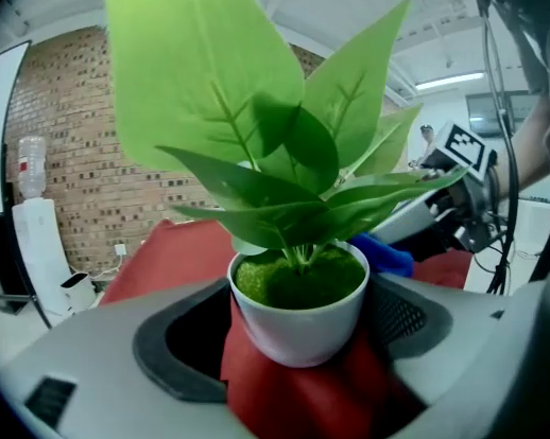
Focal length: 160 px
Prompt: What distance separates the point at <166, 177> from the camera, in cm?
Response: about 142.4cm

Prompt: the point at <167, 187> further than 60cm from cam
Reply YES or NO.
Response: YES

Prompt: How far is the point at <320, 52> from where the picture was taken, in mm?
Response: about 1686mm

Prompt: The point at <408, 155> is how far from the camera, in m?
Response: about 3.324m

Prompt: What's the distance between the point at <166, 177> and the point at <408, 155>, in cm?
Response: about 525.1cm

